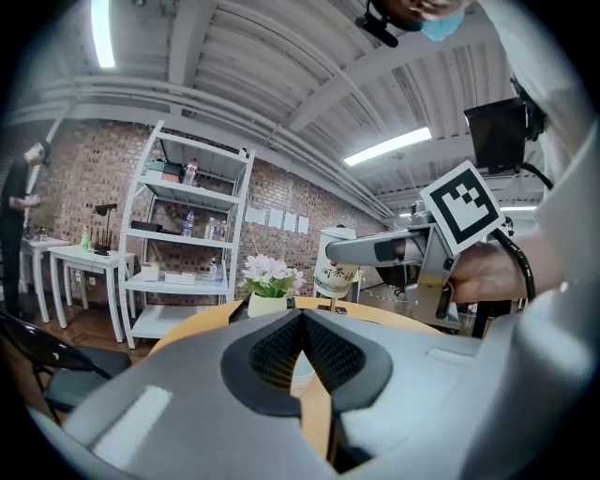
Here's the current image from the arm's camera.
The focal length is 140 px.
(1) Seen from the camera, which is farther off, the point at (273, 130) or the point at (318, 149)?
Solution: I'd go with the point at (318, 149).
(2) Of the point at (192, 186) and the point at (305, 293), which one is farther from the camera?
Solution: The point at (305, 293) is farther.
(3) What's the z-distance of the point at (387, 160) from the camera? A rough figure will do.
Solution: The camera is 212cm from the point at (387, 160).
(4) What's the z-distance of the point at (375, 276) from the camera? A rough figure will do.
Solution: That's 452cm.
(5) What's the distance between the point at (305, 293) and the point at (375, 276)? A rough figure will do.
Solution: Just about 327cm.
